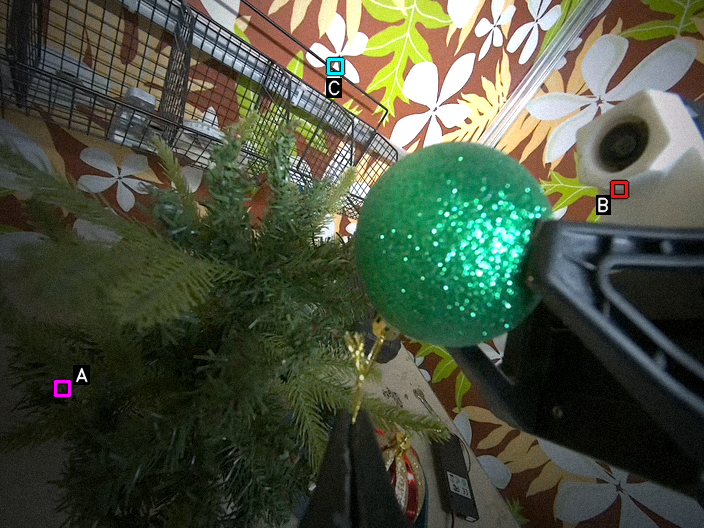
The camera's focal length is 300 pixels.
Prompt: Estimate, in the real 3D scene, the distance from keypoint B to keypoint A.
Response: around 0.311 metres

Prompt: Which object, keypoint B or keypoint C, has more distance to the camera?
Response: keypoint C

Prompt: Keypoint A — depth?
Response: around 0.174 metres

